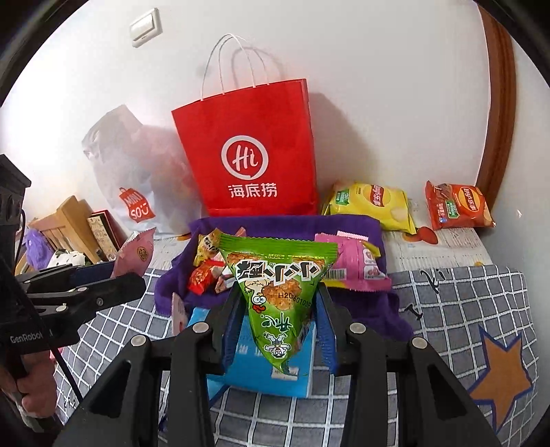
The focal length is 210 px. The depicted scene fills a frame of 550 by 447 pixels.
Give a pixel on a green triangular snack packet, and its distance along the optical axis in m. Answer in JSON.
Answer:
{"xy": [278, 292], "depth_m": 0.098}

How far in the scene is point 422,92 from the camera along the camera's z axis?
0.284 m

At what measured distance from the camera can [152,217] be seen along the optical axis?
40.5 centimetres

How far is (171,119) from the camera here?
0.396m

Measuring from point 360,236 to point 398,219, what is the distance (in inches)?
3.77

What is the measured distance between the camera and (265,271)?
0.355 feet

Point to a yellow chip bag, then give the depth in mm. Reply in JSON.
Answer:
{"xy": [375, 205], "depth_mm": 379}

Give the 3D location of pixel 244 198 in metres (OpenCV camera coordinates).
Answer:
(-0.065, -0.068, 0.397)

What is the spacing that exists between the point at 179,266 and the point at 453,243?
521mm

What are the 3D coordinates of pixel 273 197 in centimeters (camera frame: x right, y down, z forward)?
(-1.0, -6.6, 38.1)

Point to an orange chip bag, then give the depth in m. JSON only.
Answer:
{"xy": [457, 206], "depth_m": 0.339}

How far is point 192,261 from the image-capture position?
0.367 m

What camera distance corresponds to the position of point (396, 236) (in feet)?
1.193

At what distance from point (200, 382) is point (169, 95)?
0.518 meters

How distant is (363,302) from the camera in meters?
0.248

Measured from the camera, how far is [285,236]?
1.298 feet

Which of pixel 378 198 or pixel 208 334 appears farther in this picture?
pixel 378 198

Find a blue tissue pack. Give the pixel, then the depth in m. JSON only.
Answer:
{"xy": [252, 375], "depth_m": 0.177}

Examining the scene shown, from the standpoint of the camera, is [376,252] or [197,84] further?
[197,84]

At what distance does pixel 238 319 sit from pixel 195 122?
33.0cm
